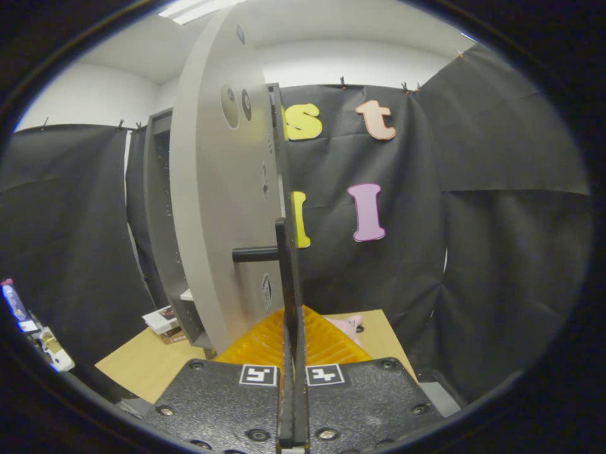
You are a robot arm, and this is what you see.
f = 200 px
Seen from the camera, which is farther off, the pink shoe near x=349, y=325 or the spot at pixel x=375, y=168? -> spot at pixel x=375, y=168
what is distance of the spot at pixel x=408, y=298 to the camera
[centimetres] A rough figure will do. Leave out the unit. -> 93
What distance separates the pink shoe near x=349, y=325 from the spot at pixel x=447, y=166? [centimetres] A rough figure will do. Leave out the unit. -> 93
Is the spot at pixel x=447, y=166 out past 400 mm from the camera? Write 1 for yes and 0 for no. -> 1
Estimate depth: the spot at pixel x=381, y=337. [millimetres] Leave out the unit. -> 633
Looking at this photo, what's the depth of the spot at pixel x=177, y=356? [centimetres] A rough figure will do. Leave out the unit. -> 51
